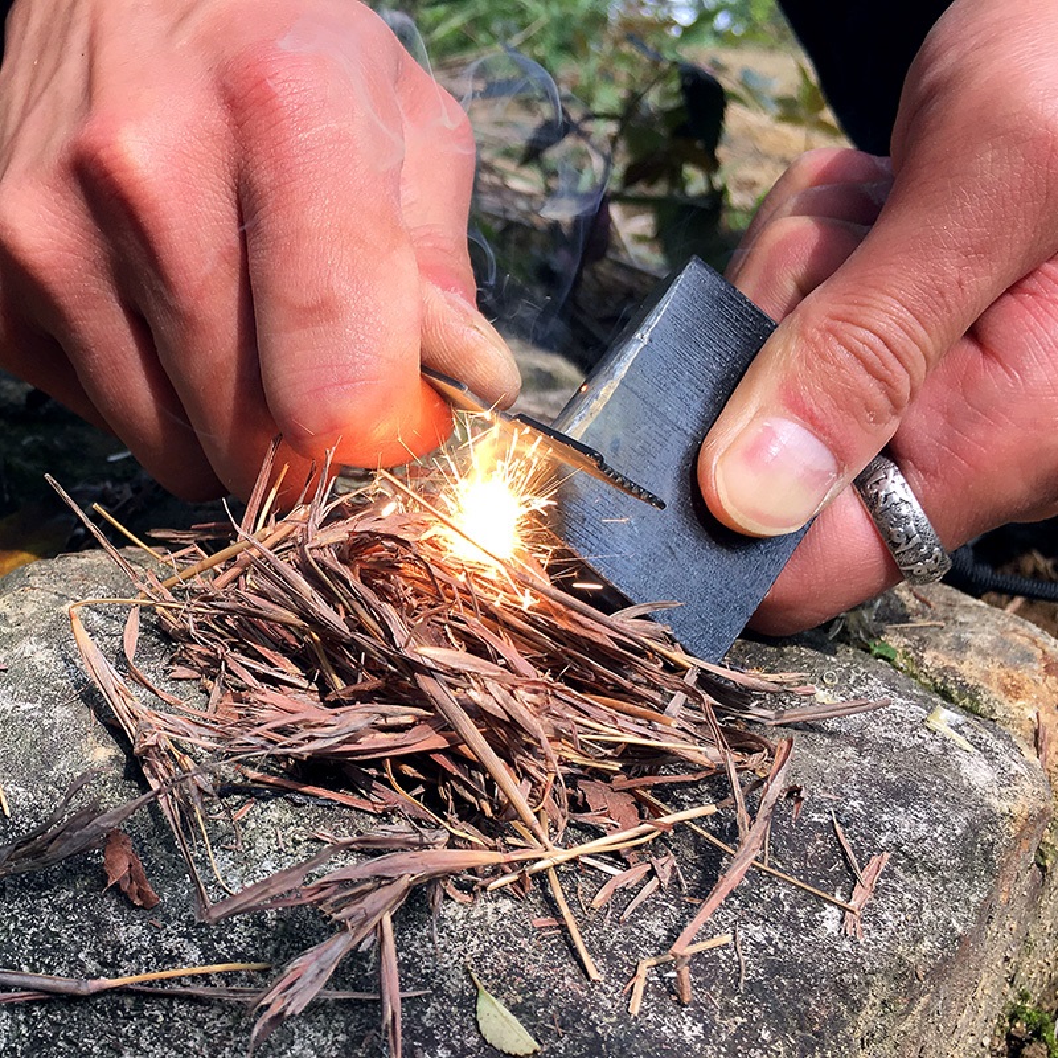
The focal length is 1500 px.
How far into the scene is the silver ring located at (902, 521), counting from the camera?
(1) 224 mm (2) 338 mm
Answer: 1
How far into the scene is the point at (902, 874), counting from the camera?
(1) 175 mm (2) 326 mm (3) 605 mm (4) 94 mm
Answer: 1
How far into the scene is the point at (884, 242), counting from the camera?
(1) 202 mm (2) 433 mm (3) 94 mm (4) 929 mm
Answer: 1
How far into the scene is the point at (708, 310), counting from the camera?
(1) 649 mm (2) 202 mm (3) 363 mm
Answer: 2
